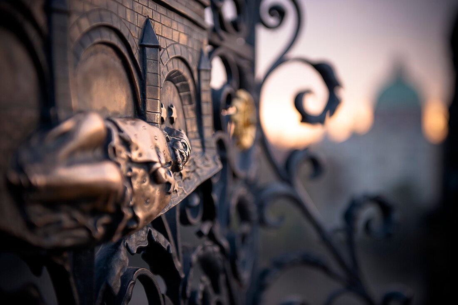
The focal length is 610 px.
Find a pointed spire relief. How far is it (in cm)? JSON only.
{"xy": [149, 36], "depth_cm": 78.8}
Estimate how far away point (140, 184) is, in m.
0.686
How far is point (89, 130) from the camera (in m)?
0.630
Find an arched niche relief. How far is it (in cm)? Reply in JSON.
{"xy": [105, 73], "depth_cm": 71.6}
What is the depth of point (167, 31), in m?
0.845
